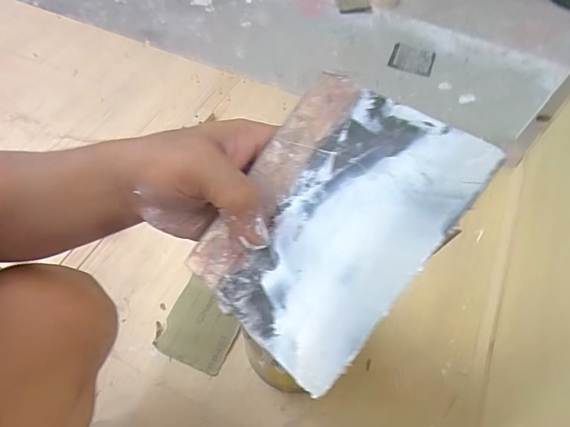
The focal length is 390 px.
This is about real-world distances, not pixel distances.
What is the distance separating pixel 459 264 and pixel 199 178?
608 millimetres

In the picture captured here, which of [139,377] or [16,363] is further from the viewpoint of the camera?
[139,377]

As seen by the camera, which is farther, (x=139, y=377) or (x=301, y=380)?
(x=139, y=377)

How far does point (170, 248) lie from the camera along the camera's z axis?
650 mm

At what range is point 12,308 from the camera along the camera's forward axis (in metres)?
0.29

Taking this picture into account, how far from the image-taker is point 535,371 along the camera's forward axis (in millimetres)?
416

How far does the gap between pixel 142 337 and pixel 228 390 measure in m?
0.16

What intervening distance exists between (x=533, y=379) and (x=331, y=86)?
403mm

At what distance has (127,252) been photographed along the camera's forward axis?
66.2 centimetres

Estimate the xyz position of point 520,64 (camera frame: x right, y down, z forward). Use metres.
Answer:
(0.687, -0.434, 1.142)

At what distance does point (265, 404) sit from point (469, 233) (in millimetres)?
462

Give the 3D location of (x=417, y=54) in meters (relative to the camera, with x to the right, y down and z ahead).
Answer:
(0.387, -0.462, 1.141)

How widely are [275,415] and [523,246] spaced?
0.44 m

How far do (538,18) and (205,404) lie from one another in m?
1.43

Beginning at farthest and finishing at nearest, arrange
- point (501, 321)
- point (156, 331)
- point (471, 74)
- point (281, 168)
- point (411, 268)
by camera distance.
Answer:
point (471, 74) → point (156, 331) → point (501, 321) → point (281, 168) → point (411, 268)

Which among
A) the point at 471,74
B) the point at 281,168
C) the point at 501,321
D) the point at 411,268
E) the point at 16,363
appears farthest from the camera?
the point at 471,74

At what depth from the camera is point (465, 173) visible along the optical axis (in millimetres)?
179

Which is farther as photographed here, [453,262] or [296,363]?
[453,262]

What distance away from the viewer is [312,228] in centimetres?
19.7

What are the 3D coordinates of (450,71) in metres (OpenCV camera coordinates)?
(0.465, -0.398, 1.101)

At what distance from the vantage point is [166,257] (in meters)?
0.65

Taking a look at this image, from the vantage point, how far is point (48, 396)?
0.947ft

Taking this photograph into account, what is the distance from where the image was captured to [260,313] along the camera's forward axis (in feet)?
0.66
